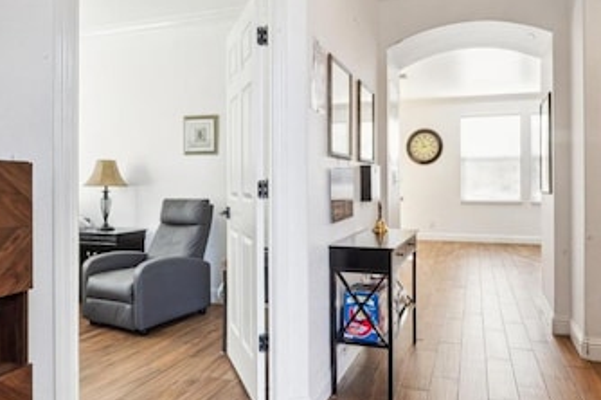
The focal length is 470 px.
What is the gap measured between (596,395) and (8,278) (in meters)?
2.75

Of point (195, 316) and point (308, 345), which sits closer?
point (308, 345)

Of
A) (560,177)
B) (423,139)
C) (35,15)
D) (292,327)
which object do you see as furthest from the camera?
(423,139)

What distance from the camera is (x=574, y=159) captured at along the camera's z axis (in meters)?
3.19

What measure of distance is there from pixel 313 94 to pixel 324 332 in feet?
4.05

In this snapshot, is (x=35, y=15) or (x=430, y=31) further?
(x=430, y=31)

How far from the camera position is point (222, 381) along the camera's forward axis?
8.99 ft

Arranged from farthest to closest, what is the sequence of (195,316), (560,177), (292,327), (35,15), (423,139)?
1. (423,139)
2. (195,316)
3. (560,177)
4. (292,327)
5. (35,15)

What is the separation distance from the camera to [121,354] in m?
3.22

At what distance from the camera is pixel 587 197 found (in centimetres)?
290

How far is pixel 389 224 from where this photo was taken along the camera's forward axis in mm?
4392

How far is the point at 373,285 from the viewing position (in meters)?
2.62

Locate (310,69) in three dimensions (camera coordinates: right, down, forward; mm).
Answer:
(54, -629, 2264)

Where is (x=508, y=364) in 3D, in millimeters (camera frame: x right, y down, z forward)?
(1294, 1015, 2915)

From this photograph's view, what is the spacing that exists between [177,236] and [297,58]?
2455 millimetres

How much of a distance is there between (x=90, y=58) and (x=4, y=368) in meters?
4.23

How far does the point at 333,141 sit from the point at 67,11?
4.65ft

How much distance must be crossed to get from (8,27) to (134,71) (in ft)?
10.3

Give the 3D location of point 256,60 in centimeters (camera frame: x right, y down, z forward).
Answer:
(-20, -67, 226)

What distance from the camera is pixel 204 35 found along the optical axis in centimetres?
457

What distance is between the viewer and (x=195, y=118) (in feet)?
15.1

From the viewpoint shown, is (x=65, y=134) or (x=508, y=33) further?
(x=508, y=33)

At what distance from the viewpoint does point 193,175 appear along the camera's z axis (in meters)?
4.62
